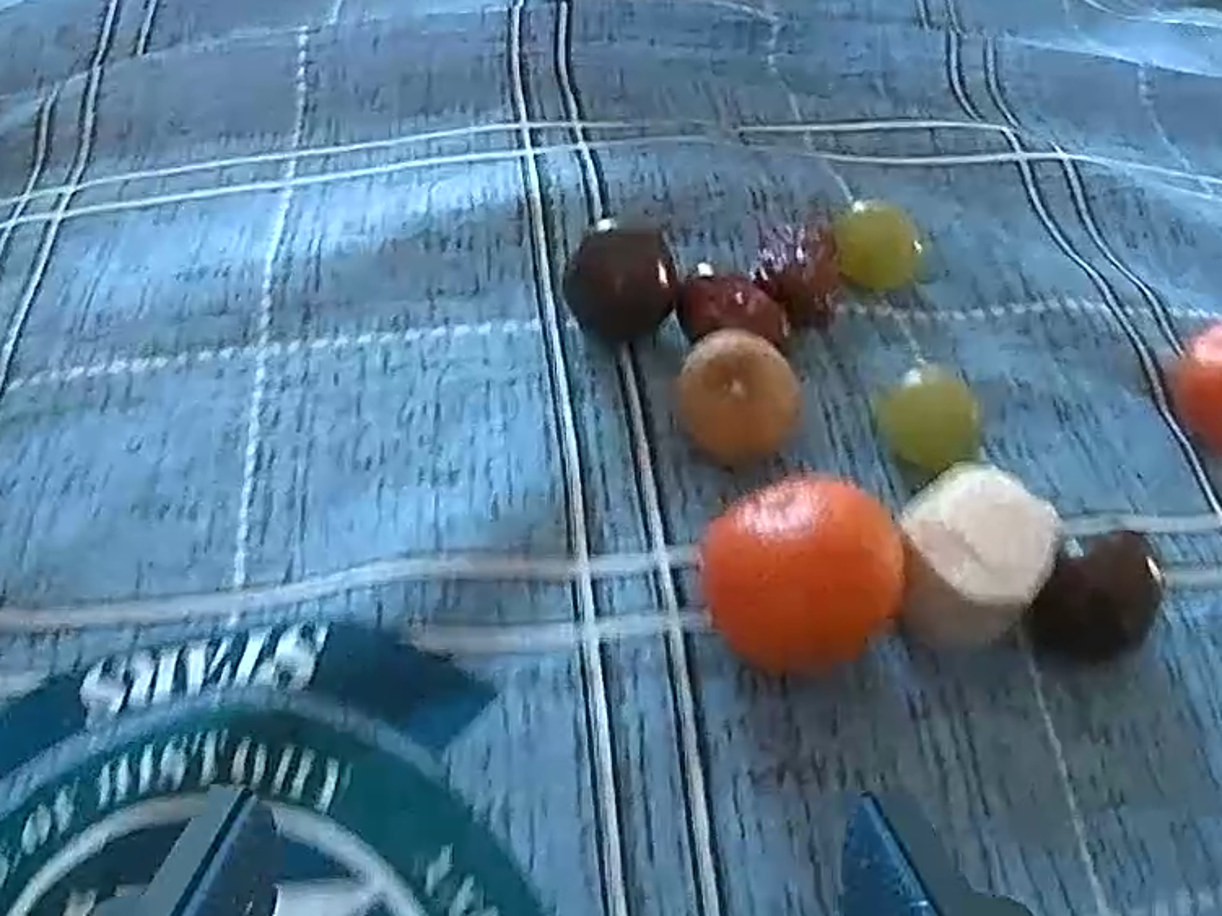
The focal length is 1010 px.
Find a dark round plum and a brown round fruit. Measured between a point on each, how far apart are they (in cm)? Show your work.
Dark round plum: at (1095, 593), depth ≈ 17.3 cm
Brown round fruit: at (737, 396), depth ≈ 19.7 cm
Offset across the image ≈ 7.8 cm
Depth offset = 19.7 - 17.3 = 2.4 cm
Distance = √(offset across the image² + depth offset²) = √(7.8² + 2.4²) = 8.2 cm
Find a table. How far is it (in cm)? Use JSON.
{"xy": [280, 218], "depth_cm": 25.4}
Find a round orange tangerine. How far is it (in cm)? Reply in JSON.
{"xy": [804, 571], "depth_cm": 16.4}
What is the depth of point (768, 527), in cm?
16.8
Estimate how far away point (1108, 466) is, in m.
0.21
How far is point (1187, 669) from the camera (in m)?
0.18
